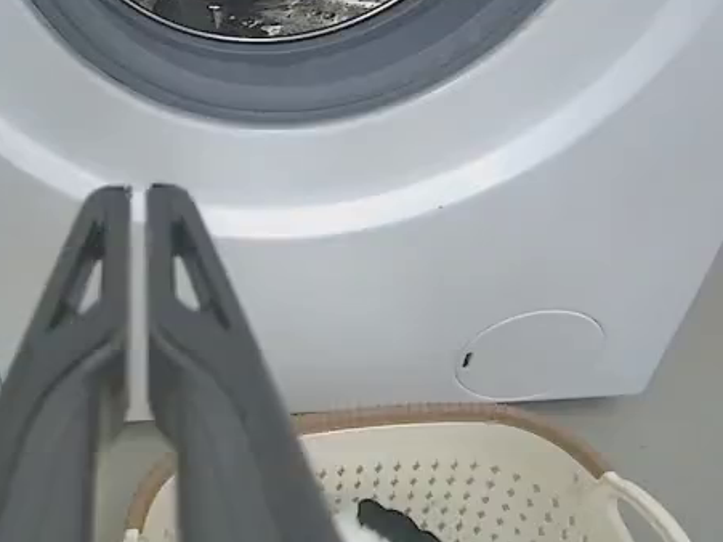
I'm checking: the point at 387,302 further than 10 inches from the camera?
Yep
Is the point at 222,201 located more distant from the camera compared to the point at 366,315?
Nope
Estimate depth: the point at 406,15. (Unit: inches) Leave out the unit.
19.4
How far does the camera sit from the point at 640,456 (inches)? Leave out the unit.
29.0
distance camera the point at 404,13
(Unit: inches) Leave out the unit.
19.4
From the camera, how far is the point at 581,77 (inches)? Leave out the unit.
20.3
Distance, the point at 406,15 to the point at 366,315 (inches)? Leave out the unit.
8.8
